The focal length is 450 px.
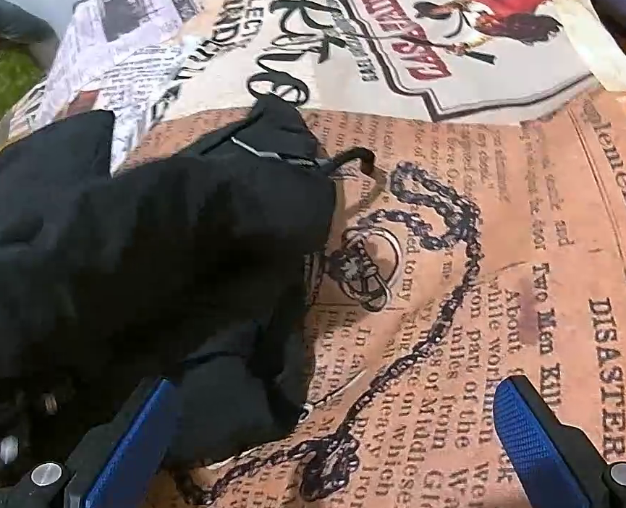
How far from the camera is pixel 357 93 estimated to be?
0.321 m

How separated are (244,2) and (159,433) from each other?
0.544 metres

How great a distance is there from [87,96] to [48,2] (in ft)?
4.169

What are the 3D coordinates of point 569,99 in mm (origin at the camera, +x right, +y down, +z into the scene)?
(182, -113, 270)

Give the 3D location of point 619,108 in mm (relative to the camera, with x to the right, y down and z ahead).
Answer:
(184, -90, 214)

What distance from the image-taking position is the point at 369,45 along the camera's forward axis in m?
0.372

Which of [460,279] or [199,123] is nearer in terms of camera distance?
[460,279]

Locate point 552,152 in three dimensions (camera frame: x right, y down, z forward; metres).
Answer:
(0.137, -0.060, 0.228)

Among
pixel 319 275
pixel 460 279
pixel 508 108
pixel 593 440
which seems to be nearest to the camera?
pixel 593 440

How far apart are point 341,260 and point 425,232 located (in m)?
0.050

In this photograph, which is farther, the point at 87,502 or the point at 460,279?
the point at 460,279

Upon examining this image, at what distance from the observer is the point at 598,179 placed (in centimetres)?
18.8

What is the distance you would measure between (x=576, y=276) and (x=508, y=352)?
0.043 meters

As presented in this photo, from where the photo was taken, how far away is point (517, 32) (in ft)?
1.176

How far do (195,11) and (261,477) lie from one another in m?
0.583

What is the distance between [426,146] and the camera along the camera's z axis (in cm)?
28.7

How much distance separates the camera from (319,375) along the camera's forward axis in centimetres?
20.7

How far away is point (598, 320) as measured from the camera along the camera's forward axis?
0.144m

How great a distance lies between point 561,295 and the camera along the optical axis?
161 millimetres

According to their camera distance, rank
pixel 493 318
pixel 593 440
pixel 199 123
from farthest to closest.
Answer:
pixel 199 123, pixel 493 318, pixel 593 440

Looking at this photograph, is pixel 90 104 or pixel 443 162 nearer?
pixel 443 162

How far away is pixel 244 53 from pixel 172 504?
387mm

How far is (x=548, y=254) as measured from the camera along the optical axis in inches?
7.00
